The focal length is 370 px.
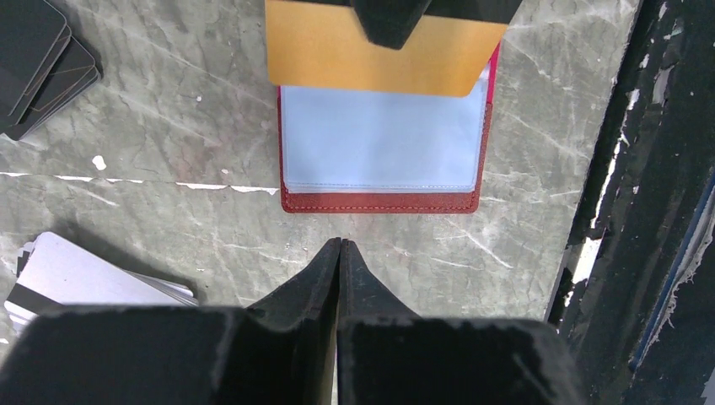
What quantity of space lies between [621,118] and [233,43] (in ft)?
0.655

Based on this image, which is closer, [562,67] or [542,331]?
[542,331]

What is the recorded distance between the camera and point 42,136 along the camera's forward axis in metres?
0.172

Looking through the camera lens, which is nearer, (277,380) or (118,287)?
(277,380)

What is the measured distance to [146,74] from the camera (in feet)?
0.547

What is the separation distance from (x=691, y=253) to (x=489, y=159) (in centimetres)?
14.3

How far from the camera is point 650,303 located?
22.8 centimetres

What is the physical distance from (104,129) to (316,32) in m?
0.121

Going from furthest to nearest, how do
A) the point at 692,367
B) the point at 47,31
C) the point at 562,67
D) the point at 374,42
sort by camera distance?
1. the point at 692,367
2. the point at 562,67
3. the point at 47,31
4. the point at 374,42

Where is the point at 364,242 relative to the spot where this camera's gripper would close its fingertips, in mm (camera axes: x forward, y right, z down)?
(54, 11, 4)

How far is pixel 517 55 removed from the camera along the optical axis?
0.575 ft

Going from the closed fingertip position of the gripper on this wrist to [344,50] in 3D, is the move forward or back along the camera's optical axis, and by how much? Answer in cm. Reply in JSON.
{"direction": "back", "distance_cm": 1.9}

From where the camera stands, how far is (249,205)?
0.191 m

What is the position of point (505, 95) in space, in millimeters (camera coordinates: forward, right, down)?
(181, 75, -54)

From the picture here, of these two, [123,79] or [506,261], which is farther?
[506,261]

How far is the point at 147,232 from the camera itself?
0.192m

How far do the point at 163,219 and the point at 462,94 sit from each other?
16.0 cm

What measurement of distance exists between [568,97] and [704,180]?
0.097 metres

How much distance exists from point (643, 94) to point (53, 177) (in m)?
0.302

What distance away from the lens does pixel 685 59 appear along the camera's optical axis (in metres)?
0.180

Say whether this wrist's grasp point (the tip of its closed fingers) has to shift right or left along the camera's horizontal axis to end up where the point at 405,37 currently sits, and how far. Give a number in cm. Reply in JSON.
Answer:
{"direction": "right", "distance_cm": 2.2}

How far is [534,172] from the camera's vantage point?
19.6 centimetres

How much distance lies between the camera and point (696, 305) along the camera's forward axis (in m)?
0.227

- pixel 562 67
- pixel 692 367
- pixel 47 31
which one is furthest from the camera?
pixel 692 367

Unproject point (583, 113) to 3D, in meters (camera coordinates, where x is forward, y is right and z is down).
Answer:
(0.187, 0.118, -0.047)

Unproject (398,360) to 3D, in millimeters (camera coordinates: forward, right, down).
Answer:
(31, 4, 13)

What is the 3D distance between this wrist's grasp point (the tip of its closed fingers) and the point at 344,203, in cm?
4.6
